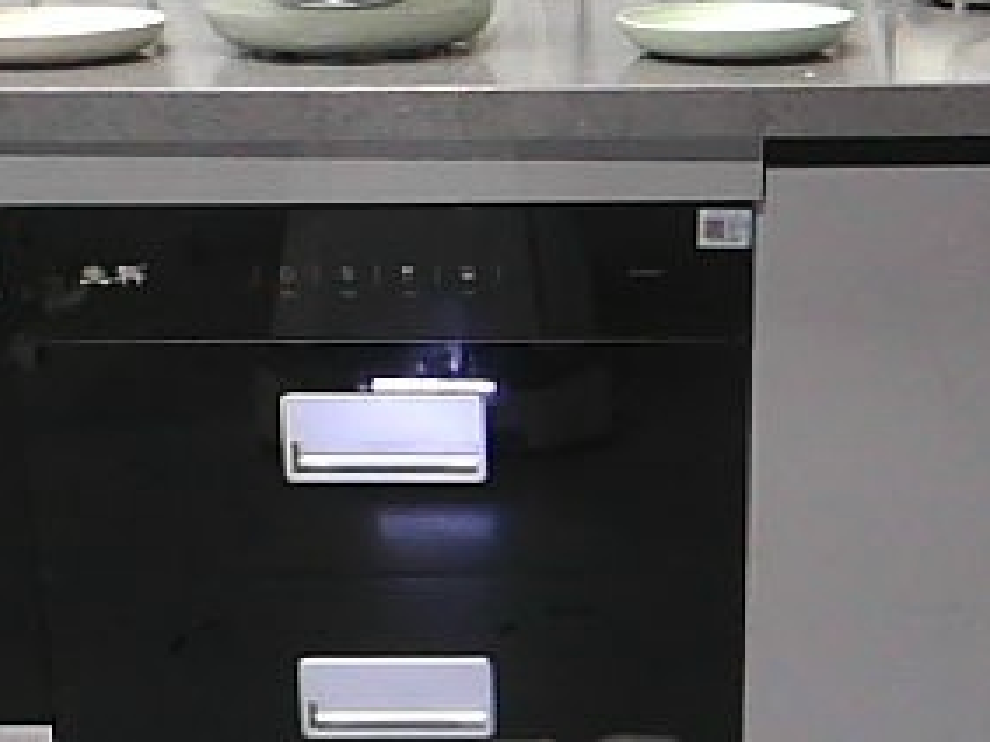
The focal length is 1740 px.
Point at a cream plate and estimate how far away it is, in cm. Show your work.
Position in the image: (781, 19)
Edge pixels: (624, 31), (844, 31)
Apparent size = 844 − 624 = 220 px
Real size ≈ 17.5 cm
Distance from the camera = focal length × real size / apparent size = 1740 × 17.5 / 220 = 138.4 cm
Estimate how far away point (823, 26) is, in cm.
136.7
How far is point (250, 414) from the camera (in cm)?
139.1
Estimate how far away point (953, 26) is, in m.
1.586
